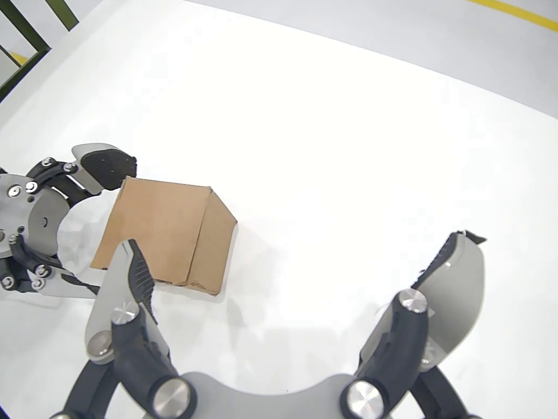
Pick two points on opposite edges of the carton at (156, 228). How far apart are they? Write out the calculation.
Actual size: about 10.7 cm
Endpoints: (108, 217), (230, 246)
Size in the image = sqrt((230 - 108)^2 + (246 - 217)^2) = 125 px
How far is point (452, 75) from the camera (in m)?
1.071
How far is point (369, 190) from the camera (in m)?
0.277
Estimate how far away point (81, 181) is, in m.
0.223
